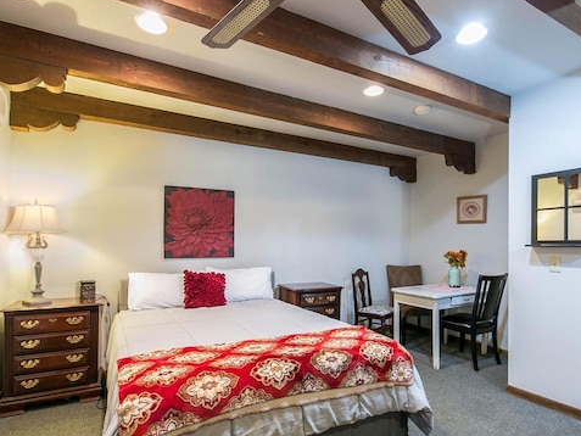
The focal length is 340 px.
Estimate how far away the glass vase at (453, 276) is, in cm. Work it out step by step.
Edge pixels: (454, 265), (454, 287)
Real span ~ 26.9 cm
Span in the image = 287 - 265 = 22 px
Distance from the camera = focal length * real span / span in the image = 340 * 26.9 / 22 = 415.7 cm
